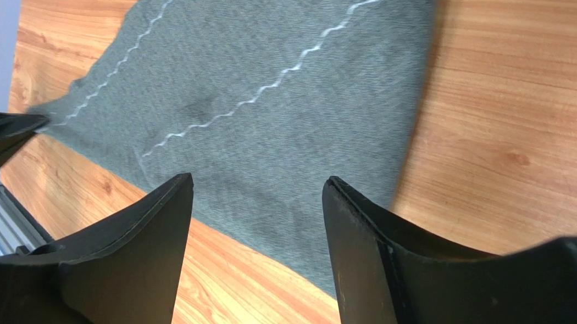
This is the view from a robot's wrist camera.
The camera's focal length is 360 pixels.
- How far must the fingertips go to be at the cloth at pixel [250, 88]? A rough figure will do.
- About 5 in.
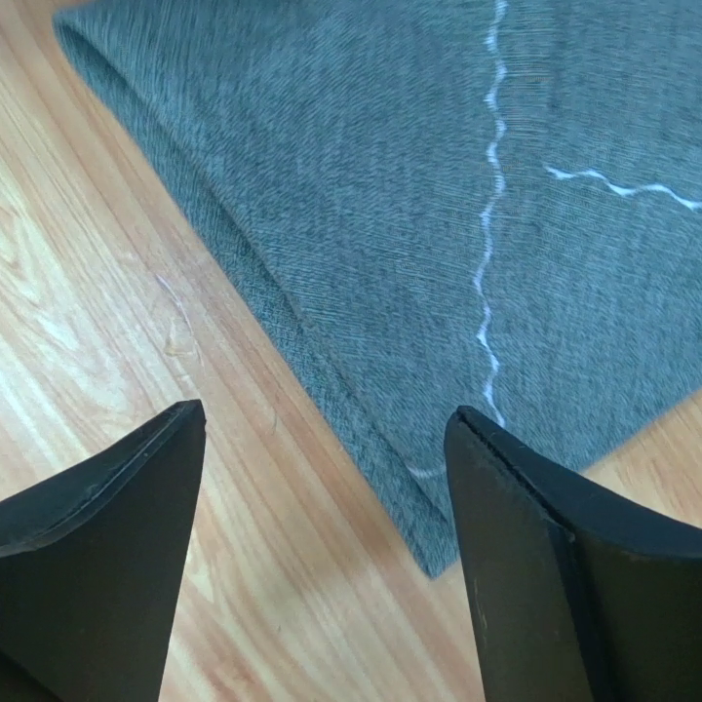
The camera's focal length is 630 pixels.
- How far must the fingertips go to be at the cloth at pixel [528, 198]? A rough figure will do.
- About 5 in.
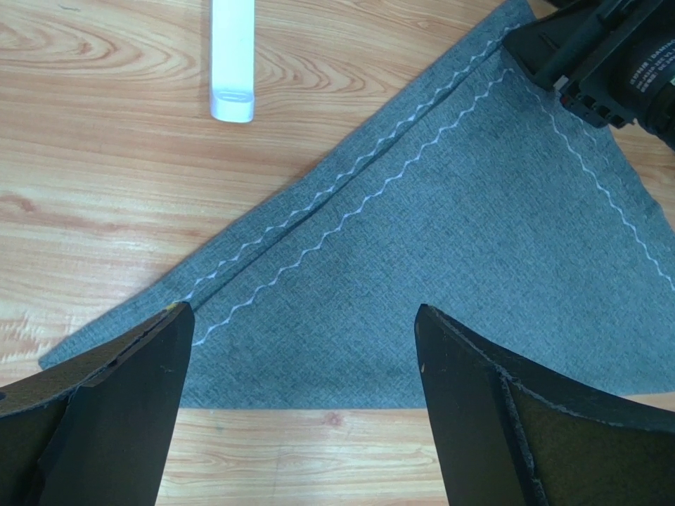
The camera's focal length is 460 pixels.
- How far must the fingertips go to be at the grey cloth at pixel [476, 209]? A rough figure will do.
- About 11 in.
